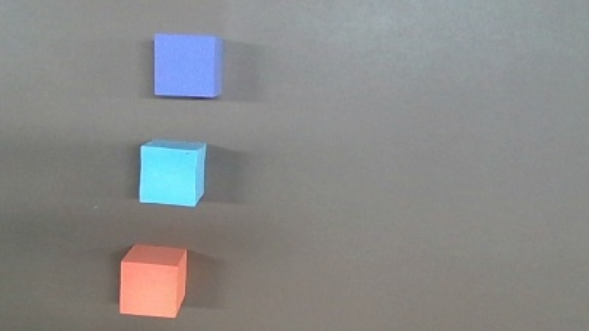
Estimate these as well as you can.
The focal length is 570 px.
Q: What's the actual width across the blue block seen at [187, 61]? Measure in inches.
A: ~2.6 inches
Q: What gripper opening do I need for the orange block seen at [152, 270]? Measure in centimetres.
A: ~6.7 centimetres
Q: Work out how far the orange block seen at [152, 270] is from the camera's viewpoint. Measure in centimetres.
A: ~60.7 centimetres
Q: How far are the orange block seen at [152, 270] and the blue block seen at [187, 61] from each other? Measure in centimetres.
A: ~22.4 centimetres
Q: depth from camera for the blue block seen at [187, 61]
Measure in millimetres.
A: ~559 millimetres
